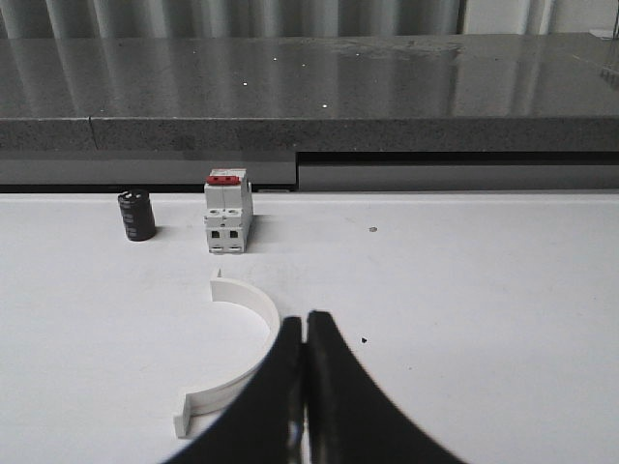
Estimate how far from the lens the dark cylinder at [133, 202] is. 469 mm
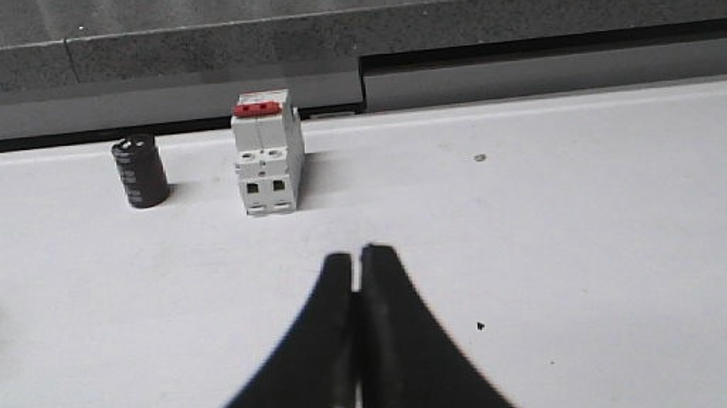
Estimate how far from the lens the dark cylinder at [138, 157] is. 486 mm
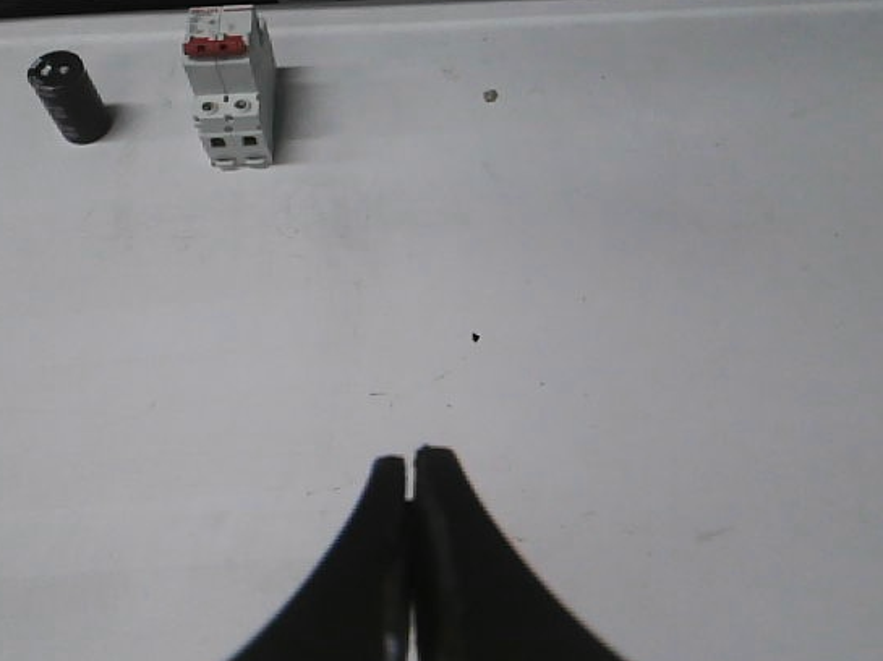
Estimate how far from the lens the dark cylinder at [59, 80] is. 438 mm
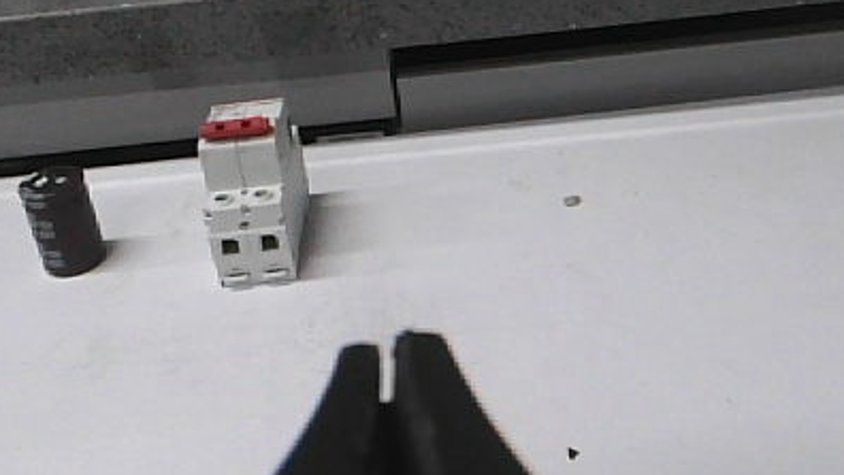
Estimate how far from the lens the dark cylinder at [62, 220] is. 490 mm
